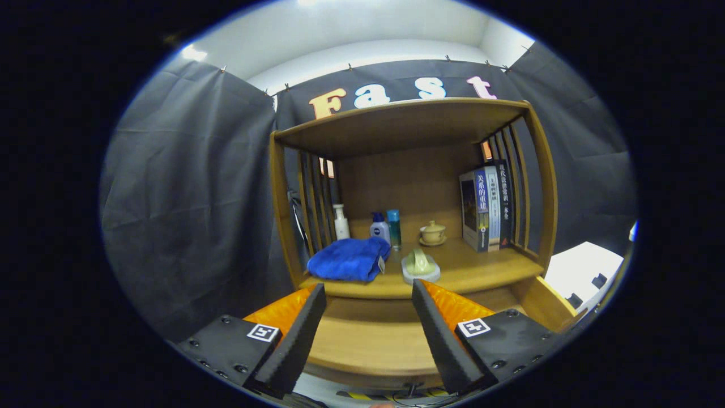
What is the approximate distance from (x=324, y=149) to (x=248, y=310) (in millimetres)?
940

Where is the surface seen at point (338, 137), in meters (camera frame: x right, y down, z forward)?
(-0.072, -0.217, 0.440)

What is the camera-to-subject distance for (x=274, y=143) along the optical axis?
367mm

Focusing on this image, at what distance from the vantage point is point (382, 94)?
1.039m

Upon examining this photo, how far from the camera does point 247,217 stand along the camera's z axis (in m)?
0.845

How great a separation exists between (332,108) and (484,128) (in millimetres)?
1086

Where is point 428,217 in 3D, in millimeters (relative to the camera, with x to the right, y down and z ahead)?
(225, 27, 646)

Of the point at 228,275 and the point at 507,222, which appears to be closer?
the point at 507,222

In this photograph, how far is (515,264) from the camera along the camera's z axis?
1.020 feet

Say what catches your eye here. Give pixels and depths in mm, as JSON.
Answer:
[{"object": "pale green dish", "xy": [420, 266], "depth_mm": 347}, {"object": "folded blue towel", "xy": [349, 259], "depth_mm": 409}, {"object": "worktop", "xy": [481, 270], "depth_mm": 338}, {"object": "lidded cup", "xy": [433, 233], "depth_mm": 550}, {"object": "white pump bottle", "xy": [341, 222], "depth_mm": 615}]

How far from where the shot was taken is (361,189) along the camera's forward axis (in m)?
0.704

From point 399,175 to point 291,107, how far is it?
1.221 metres

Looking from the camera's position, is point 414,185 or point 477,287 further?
point 414,185

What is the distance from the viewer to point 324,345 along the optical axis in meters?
0.275

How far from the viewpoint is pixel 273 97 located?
121.1 cm

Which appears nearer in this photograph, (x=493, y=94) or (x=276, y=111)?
(x=493, y=94)

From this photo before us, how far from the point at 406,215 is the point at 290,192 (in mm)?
838

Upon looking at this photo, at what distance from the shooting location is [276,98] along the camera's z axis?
1221mm
